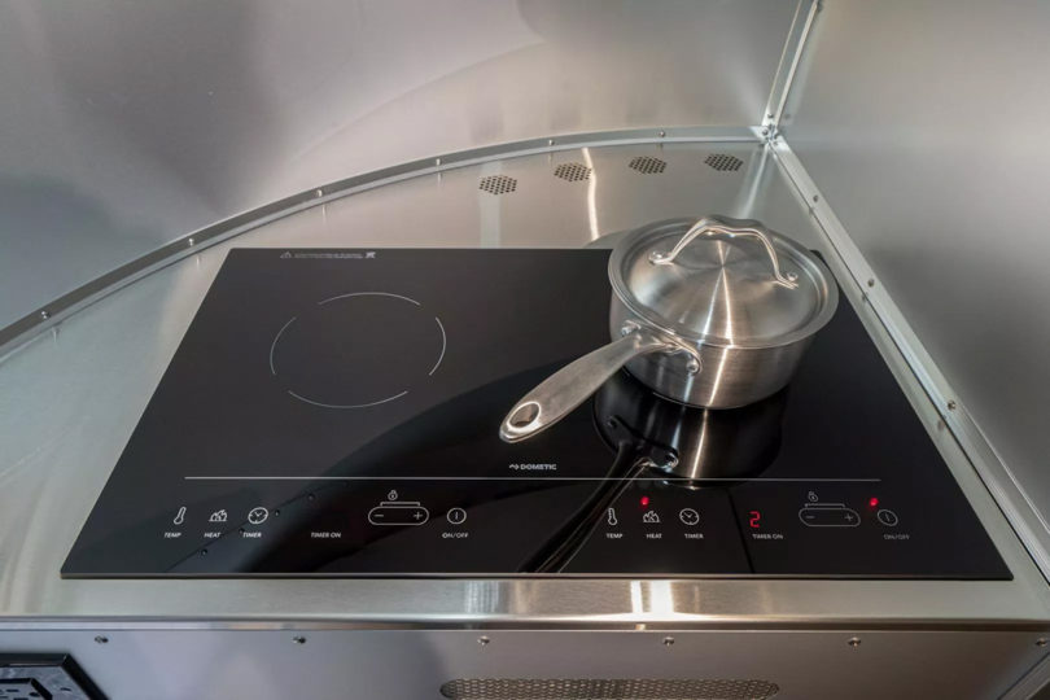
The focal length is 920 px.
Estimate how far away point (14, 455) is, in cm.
69.9
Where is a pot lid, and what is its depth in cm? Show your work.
Position in the image: (723, 281)
Opposite edges: (609, 263), (835, 302)
Span in the image = sqrt((835 - 609)**2 + (302 - 263)**2) = 229 px
Real span ~ 17.6 cm
Depth = focal length * real span / span in the image = 920 * 17.6 / 229 = 70.7 cm
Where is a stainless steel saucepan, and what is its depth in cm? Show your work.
Position in the image: (696, 318)
Opposite edges: (499, 429), (821, 263)
Span in the image = sqrt((821 - 499)**2 + (429 - 263)**2) = 362 px
Real span ~ 27.1 cm
Depth = focal length * real span / span in the image = 920 * 27.1 / 362 = 68.9 cm
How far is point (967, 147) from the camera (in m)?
0.733
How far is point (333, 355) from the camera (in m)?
0.768
